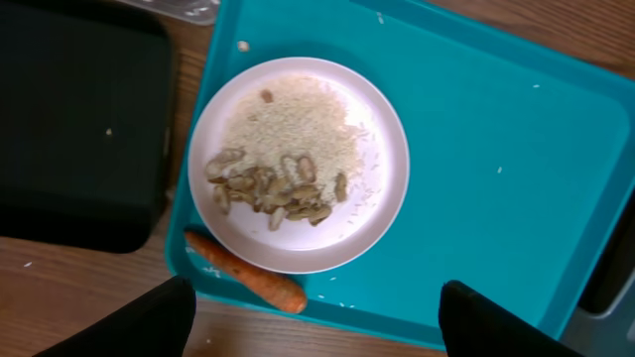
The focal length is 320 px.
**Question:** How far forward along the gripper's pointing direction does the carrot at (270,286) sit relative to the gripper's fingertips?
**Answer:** 0.147 m.

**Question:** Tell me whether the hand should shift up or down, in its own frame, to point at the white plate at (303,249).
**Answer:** Down.

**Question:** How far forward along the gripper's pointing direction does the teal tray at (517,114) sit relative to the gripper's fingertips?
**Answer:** 0.227 m.

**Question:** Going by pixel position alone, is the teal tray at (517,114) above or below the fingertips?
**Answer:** Above.

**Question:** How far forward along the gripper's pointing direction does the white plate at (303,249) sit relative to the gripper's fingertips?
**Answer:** 0.175 m.

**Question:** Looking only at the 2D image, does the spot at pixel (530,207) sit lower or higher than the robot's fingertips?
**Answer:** Higher.

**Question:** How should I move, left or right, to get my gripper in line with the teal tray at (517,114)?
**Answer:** Right.

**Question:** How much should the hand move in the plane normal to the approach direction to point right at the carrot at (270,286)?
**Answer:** Left: 0.042 m; down: 0.142 m.

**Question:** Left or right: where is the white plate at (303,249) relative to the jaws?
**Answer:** Left.

